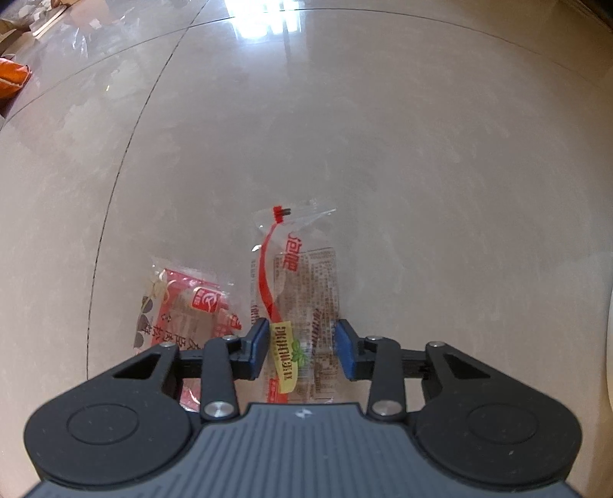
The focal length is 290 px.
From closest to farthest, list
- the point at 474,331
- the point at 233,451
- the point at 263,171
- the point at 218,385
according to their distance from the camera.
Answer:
1. the point at 233,451
2. the point at 218,385
3. the point at 474,331
4. the point at 263,171

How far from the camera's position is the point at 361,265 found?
0.205m

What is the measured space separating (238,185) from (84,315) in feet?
0.649

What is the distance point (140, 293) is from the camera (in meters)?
0.217

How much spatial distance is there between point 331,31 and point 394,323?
0.351 m

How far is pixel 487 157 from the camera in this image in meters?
0.216

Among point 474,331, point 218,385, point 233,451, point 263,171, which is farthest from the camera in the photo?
point 263,171

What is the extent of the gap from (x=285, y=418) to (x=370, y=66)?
32.7cm

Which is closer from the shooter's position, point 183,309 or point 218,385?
point 218,385

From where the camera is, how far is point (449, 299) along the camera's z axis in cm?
19.4

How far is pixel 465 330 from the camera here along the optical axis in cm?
18.7

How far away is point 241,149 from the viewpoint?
0.776 feet

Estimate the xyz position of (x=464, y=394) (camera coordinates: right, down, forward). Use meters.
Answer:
(0.044, 0.034, 0.062)

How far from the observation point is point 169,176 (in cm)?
23.9

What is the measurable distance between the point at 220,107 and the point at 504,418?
314 millimetres

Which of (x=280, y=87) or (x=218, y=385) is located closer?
(x=218, y=385)

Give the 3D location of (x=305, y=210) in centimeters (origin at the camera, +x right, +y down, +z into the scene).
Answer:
(0.3, -4.4, 21.7)

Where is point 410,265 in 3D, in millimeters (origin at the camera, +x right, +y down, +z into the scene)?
(81, -1, 202)

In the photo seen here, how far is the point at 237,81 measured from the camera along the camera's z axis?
0.259m

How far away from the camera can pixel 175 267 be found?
0.712ft

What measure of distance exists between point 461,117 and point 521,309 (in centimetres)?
19.2

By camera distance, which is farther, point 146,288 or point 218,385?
point 146,288

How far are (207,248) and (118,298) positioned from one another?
10.0cm
